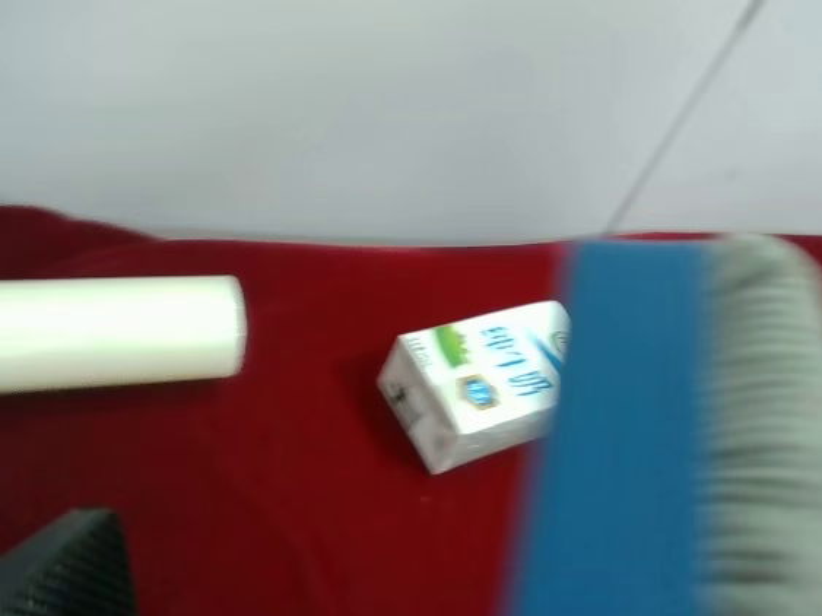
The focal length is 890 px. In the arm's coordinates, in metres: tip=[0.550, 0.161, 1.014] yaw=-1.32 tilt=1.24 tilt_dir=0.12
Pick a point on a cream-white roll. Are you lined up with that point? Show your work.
Cream-white roll: pixel (102, 332)
Spot straight below the gripper: (499, 559)
Offset right in the picture ≈ -0.096 m
Offset up in the picture ≈ 0.225 m
Picture right, in the arm's axes = (cos(yaw), sin(yaw)) = (cos(-1.32), sin(-1.32)) = (0.248, -0.969)
Picture up, in the arm's axes = (-sin(yaw), cos(yaw)) = (0.969, 0.248)
Move = offset right × picture right + offset up × picture up = -0.096 × (0.248, -0.969) + 0.225 × (0.969, 0.248) = (0.194, 0.149) m
Goal = tip + move = (0.550, 0.161) + (0.194, 0.149) = (0.744, 0.310) m
Length of the move = √(0.194² + 0.149²) = 0.245 m
Lined up (within 0.02 m)? 0.245 ≥ 0.02, so no
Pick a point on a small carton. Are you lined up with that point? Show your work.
Small carton: pixel (469, 386)
Spot straight below the gripper: (499, 559)
Offset right in the picture ≈ 0.073 m (measured parallel to the ground, though from here the point appears left of the landing spot)
Offset up in the picture ≈ 0.246 m
Picture right, in the arm's axes = (cos(yaw), sin(yaw)) = (cos(-1.32), sin(-1.32)) = (0.248, -0.969)
Picture up, in the arm's axes = (-sin(yaw), cos(yaw)) = (0.969, 0.248)
Move = offset right × picture right + offset up × picture up = 0.073 × (0.248, -0.969) + 0.246 × (0.969, 0.248) = (0.256, -0.010) m
Goal = tip + move = (0.550, 0.161) + (0.256, -0.010) = (0.806, 0.151) m
Length of the move = √(0.256² + (-0.010)²) = 0.256 m
Lined up (within 0.02 m)? 0.256 ≥ 0.02, so no
